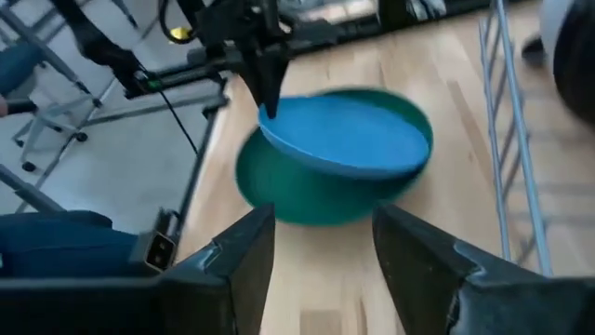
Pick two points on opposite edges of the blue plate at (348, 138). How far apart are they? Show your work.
Physical size: about 20.7 cm
Edge pixels: (259, 122), (429, 152)
Size in pixels = sqrt((429 - 259)^2 + (152 - 122)^2) = 173 px
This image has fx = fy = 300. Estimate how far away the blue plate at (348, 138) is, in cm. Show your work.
Distance = focal length * physical size / size in pixels = 300 * 20.7 / 173 = 35.9 cm
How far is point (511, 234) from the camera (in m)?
0.305
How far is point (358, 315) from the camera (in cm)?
30.3
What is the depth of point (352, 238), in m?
0.355
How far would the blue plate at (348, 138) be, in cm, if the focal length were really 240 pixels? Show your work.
Distance = focal length * physical size / size in pixels = 240 * 20.7 / 173 = 28.7 cm
